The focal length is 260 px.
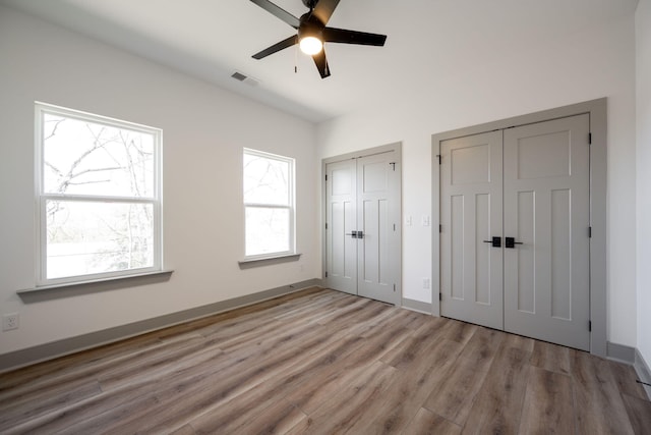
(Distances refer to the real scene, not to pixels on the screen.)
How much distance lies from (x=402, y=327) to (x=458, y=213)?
5.02 ft

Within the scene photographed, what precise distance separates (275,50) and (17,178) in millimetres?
2452

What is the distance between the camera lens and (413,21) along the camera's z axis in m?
2.31

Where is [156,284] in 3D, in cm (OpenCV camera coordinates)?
(-192, 76, 291)

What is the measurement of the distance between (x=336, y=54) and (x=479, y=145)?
76.1 inches

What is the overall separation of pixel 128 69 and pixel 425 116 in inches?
138

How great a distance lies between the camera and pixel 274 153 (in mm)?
4125

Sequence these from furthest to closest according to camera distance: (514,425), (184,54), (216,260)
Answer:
(216,260) → (184,54) → (514,425)

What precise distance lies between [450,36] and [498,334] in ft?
10.2

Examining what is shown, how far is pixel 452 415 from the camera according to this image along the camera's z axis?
5.45 feet

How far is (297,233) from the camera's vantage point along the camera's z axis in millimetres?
4488

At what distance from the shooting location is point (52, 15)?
2248mm

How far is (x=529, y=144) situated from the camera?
2.69 meters

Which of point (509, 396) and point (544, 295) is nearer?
point (509, 396)

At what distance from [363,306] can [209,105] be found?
346 centimetres

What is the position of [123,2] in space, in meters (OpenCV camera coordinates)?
(-1.66, -1.77, 2.12)

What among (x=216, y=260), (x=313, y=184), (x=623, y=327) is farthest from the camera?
(x=313, y=184)

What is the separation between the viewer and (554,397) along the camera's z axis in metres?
1.82

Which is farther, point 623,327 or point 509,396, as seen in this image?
point 623,327

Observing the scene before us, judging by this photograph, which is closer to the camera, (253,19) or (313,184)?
(253,19)

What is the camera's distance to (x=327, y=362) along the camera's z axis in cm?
228

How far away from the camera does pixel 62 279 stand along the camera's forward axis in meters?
2.41

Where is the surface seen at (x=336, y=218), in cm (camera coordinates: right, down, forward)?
(19, 2, 450)
